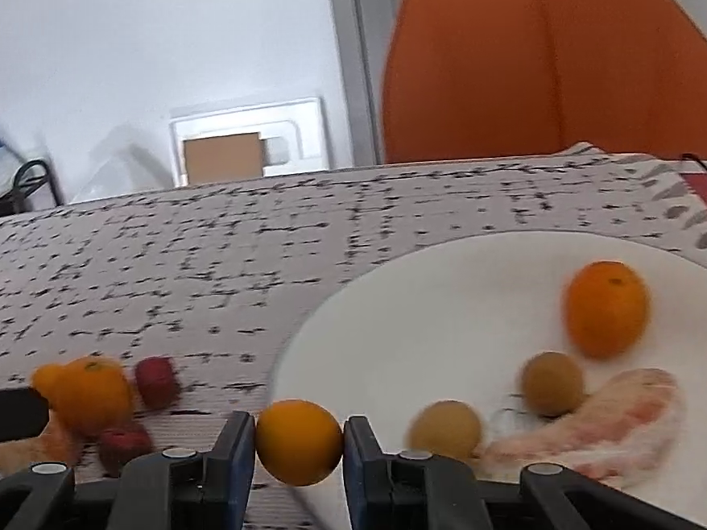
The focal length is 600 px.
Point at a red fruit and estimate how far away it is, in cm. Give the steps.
Location: (154, 375)
Edges: (149, 357), (165, 408)
Span in the image = sqrt((165 - 149)^2 + (408 - 357)^2) = 53 px
Actual span: about 2.5 cm
Distance from the camera = focal length * actual span / span in the image = 600 * 2.5 / 53 = 28.3 cm
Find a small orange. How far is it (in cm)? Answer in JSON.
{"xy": [91, 390], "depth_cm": 25.3}
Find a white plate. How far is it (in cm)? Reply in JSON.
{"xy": [448, 320], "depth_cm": 27.1}
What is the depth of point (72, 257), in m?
0.45
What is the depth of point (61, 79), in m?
1.75
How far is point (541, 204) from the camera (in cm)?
38.5
